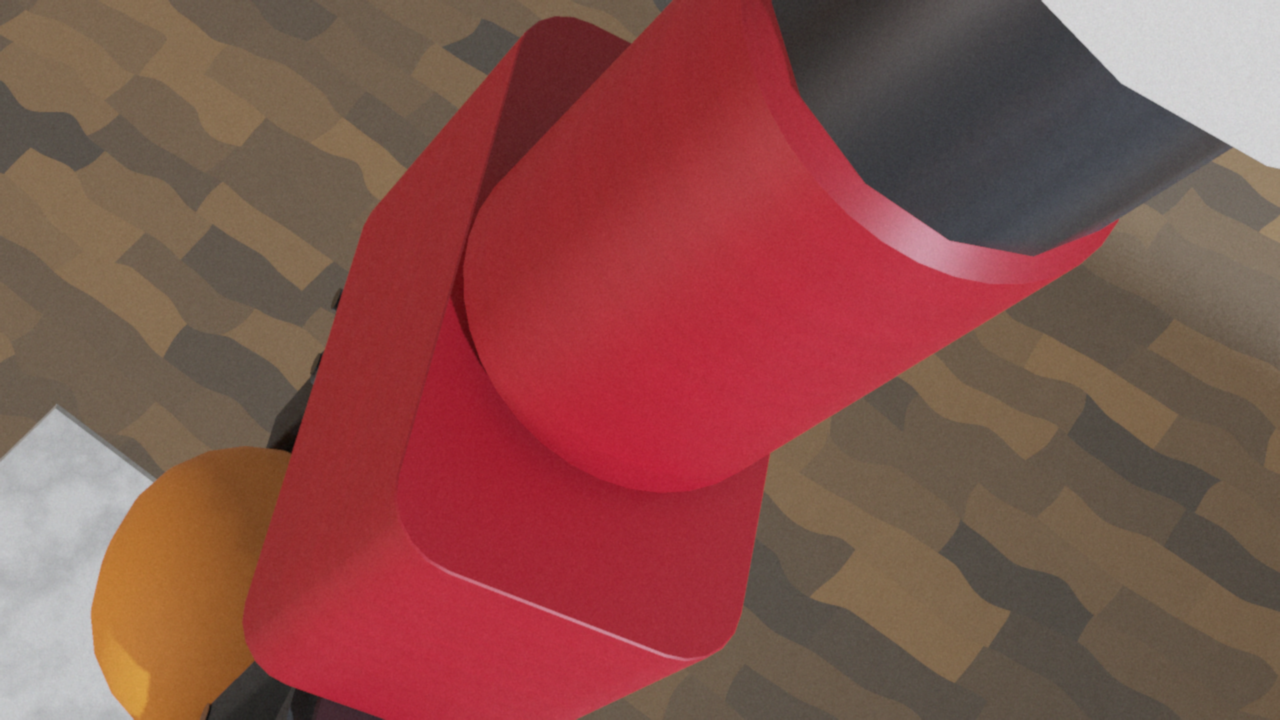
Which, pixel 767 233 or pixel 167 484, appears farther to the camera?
pixel 167 484

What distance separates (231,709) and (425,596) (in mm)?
94

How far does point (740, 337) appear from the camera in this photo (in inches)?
8.60

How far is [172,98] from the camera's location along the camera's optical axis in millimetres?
1806

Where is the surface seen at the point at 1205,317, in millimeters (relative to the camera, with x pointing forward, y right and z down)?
(1700, 490, -37)

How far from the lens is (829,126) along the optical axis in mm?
194

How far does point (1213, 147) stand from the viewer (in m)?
0.184

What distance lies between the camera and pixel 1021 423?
1648 mm

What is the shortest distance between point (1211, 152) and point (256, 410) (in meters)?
1.510

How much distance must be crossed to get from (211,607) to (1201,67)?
9.89 inches

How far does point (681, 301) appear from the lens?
0.219 meters

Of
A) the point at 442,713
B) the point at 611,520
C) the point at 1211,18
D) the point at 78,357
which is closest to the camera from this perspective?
the point at 1211,18

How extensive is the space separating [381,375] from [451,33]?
5.272ft

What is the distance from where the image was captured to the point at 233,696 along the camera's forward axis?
332mm

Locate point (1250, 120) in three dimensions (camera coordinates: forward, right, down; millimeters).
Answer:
(160, 50, -20)

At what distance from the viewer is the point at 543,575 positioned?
25.0cm

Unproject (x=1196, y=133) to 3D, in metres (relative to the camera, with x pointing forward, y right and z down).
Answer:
(0.178, 0.051, -0.021)

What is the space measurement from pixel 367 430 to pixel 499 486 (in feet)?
0.088

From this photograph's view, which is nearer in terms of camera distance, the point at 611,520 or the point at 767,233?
the point at 767,233

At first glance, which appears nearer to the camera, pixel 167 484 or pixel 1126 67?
pixel 1126 67

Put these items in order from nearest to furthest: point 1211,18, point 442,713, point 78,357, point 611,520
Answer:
point 1211,18, point 611,520, point 442,713, point 78,357

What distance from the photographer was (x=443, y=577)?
245 mm

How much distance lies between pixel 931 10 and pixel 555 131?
0.074m
